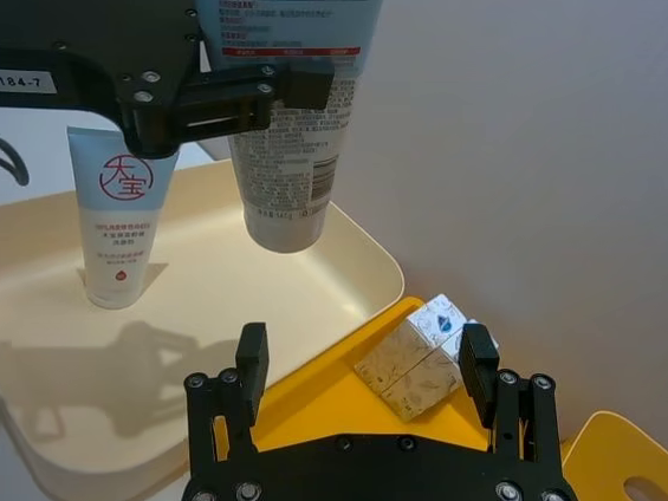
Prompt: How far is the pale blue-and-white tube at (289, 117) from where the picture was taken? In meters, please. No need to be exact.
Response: 0.19 meters

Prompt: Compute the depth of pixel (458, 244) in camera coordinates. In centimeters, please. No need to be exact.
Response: 44 centimeters

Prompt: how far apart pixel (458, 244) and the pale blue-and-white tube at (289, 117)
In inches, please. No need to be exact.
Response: 11 inches

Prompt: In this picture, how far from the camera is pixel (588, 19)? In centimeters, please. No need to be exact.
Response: 32 centimeters

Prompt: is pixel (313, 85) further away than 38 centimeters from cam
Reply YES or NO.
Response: NO

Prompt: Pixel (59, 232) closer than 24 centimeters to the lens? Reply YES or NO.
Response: NO

